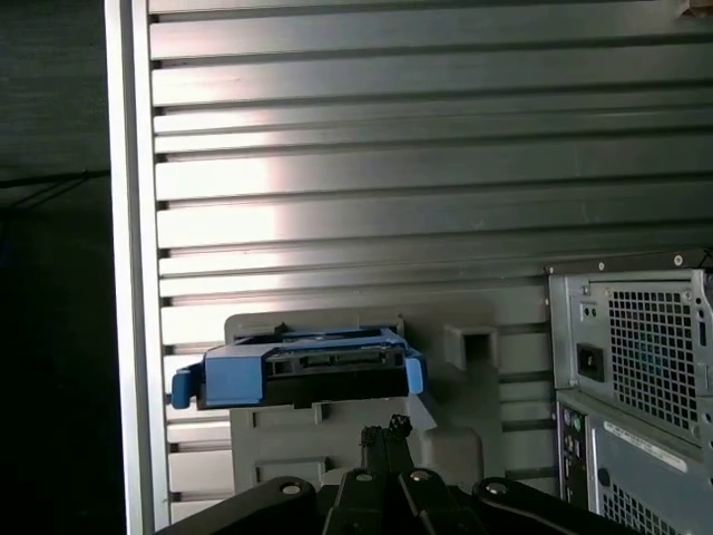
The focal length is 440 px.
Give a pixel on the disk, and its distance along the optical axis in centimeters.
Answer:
(302, 373), 20.6 centimeters

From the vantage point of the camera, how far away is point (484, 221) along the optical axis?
36.4 cm

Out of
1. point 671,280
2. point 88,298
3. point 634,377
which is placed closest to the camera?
point 671,280

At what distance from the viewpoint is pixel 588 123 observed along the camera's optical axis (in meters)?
0.37

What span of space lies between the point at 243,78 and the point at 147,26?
0.302 feet

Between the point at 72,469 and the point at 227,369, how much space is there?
1.24 metres

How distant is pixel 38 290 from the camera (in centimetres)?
114.1

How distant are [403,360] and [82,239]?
1200 millimetres

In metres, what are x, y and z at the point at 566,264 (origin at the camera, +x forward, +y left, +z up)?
(0.322, -0.154, 0.006)

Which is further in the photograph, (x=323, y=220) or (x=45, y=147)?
(x=45, y=147)

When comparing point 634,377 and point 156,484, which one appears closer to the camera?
point 634,377

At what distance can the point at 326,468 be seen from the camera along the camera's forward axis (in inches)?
13.50

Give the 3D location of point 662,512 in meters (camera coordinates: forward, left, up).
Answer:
(0.233, -0.163, -0.128)

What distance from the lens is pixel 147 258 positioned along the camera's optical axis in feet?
1.18

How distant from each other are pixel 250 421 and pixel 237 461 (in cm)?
3.8

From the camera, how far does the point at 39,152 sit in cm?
115.3

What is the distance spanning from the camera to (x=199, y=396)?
20.4cm

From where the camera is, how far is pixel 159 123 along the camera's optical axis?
0.36 metres
